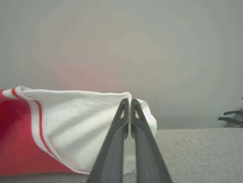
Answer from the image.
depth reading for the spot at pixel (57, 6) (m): 0.263
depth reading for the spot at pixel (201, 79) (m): 0.359
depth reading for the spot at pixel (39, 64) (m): 0.357
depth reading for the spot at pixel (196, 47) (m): 0.301
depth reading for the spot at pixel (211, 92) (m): 0.390
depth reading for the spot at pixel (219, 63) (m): 0.323
